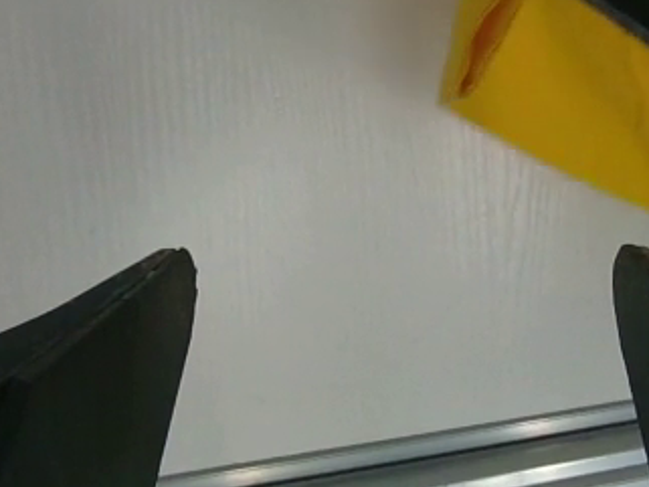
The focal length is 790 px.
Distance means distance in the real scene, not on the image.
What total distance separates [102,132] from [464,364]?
0.192 metres

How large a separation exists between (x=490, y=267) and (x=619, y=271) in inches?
8.54

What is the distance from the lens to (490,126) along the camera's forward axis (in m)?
0.333

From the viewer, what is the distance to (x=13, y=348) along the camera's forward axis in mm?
100

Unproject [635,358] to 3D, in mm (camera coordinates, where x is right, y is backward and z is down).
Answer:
(53, -133, 20)

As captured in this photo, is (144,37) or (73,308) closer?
(73,308)

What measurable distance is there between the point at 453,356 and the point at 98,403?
27.9 cm

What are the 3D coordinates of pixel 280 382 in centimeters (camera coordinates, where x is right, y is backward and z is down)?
(-1.9, -36.2, 6.1)

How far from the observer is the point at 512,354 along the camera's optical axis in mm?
375

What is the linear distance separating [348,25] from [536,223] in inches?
4.90

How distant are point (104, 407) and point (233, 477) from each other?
0.276m

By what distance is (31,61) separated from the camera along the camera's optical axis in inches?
11.83

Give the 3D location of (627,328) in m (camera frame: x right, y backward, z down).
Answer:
(0.054, -0.138, 0.015)

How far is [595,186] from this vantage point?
351 millimetres

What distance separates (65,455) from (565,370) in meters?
0.322

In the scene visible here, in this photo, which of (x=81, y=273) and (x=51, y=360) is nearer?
(x=51, y=360)

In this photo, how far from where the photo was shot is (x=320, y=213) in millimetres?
337

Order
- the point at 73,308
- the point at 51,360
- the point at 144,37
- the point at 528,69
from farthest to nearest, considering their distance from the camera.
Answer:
the point at 528,69 → the point at 144,37 → the point at 73,308 → the point at 51,360

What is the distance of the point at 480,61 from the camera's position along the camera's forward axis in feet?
1.054

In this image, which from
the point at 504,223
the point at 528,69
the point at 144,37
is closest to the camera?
the point at 144,37

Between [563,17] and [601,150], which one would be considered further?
[601,150]

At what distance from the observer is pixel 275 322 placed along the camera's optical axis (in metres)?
0.351

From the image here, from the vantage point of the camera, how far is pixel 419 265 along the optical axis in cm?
35.2
